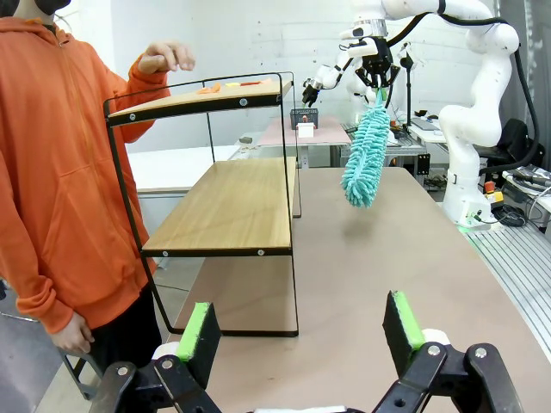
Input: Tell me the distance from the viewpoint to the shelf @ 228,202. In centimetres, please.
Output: About 50.8 cm.
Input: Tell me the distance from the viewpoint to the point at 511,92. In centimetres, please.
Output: About 292.6 cm.
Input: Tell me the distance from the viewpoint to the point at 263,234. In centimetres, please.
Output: About 40.3 cm.
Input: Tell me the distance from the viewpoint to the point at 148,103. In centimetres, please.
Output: About 33.5 cm.
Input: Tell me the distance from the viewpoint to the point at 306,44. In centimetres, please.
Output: About 322.3 cm.
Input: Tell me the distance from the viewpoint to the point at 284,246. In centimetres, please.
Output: About 37.3 cm.
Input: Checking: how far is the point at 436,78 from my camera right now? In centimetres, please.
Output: About 323.6 cm.
